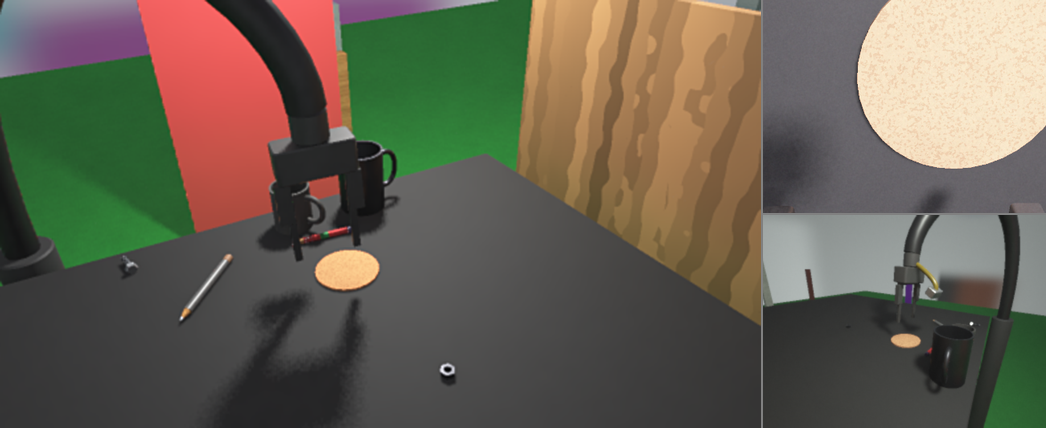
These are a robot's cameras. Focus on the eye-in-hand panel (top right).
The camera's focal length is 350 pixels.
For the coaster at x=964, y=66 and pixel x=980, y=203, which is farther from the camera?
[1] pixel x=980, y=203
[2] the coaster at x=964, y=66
1
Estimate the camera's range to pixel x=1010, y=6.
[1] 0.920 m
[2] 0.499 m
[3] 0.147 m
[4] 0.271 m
3
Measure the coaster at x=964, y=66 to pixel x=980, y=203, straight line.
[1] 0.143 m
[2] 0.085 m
2
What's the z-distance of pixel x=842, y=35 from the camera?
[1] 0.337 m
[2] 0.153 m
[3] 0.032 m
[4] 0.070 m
2
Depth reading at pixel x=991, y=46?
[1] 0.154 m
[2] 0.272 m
1
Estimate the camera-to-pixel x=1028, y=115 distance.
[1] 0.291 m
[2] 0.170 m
2
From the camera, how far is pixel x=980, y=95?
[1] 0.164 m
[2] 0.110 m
1
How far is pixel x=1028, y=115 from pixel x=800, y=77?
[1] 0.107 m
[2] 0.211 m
1
